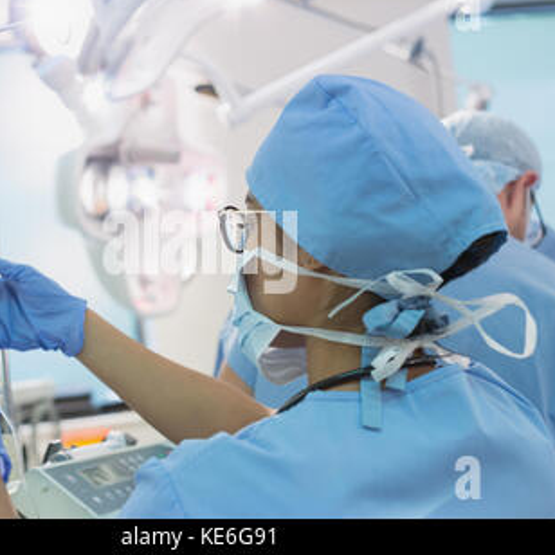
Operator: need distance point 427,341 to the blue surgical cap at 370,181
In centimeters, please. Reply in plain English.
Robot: It's about 18 cm.
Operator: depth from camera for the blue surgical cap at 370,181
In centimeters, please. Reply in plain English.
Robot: 117 cm, roughly.
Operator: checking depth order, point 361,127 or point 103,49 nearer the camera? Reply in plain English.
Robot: Point 361,127 is the nearer one.
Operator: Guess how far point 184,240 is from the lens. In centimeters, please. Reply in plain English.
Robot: About 177 cm.
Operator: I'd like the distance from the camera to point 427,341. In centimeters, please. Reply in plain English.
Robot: 122 cm from the camera.
